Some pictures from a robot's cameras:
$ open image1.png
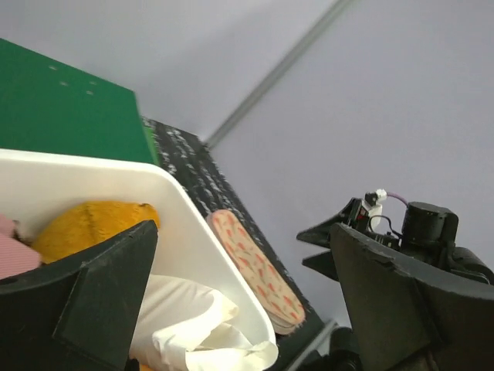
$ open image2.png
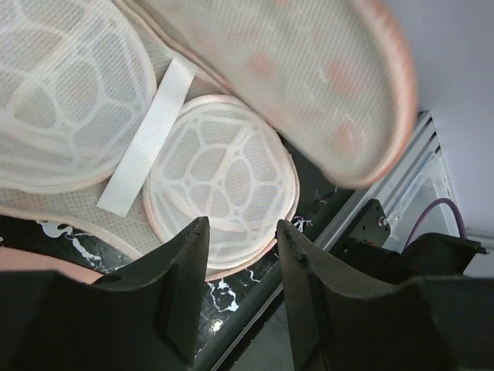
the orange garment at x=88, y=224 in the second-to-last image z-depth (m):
0.29
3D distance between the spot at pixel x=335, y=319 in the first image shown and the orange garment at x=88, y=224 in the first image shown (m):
0.80
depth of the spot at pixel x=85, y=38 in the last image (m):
0.22
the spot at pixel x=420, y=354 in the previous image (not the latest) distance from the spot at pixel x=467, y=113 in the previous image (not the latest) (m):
0.86
